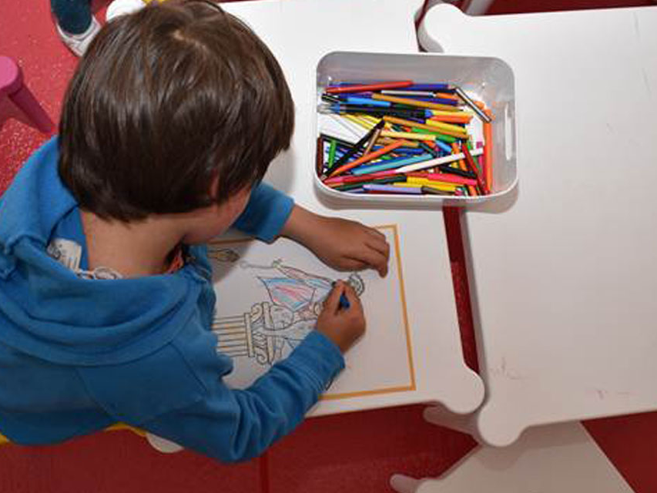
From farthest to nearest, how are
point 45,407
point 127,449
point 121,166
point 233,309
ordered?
1. point 127,449
2. point 233,309
3. point 45,407
4. point 121,166

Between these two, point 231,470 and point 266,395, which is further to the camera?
point 231,470

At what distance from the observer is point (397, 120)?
77 centimetres

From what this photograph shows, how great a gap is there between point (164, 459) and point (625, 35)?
3.12 ft

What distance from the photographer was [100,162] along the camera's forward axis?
489 millimetres

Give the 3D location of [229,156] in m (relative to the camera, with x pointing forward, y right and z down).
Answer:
(0.49, -0.08, -0.07)

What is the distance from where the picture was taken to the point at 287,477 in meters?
1.07

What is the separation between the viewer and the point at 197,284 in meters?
0.59

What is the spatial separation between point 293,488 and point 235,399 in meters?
0.53

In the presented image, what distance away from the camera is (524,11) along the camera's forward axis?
1.34 m

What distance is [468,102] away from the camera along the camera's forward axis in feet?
2.54

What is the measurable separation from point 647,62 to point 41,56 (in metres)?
1.06

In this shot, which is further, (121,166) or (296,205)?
(296,205)

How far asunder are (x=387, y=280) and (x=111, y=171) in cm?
36

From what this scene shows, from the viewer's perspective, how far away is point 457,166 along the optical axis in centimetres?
76

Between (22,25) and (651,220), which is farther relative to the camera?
(22,25)

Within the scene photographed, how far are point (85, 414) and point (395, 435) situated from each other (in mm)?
587

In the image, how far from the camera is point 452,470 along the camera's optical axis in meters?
0.83

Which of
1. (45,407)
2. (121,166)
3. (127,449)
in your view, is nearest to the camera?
(121,166)

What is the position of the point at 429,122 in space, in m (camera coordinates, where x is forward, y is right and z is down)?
(0.77, 0.13, -0.15)

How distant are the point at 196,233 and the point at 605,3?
1.15 metres

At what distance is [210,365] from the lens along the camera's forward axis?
566 millimetres

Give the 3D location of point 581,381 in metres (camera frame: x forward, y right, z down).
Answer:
(0.71, 0.29, 0.16)
